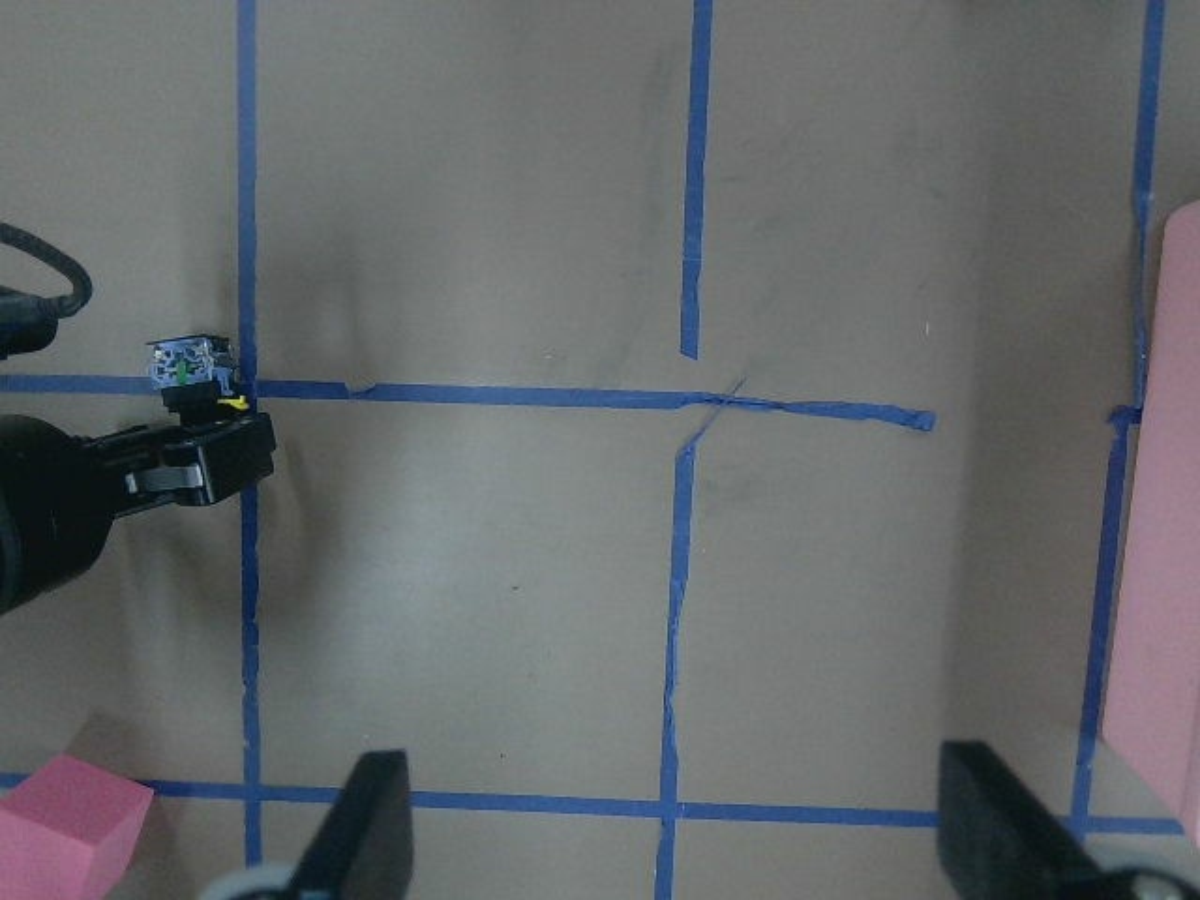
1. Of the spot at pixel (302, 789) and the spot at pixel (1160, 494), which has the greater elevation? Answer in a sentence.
The one that's higher is the spot at pixel (1160, 494).
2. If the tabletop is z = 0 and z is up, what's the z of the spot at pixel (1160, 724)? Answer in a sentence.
Relative to the tabletop, the height of the spot at pixel (1160, 724) is 5.6 cm.
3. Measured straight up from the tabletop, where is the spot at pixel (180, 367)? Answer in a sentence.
Measured up from the tabletop, the spot at pixel (180, 367) is at 2.8 cm.
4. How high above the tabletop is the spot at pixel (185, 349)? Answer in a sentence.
Measured up from the tabletop, the spot at pixel (185, 349) is at 2.7 cm.
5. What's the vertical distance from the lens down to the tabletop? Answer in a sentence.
The lens's height over the tabletop is 47.8 cm.
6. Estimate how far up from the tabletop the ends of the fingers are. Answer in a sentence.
The tool tip's height over the tabletop is 32.5 cm.
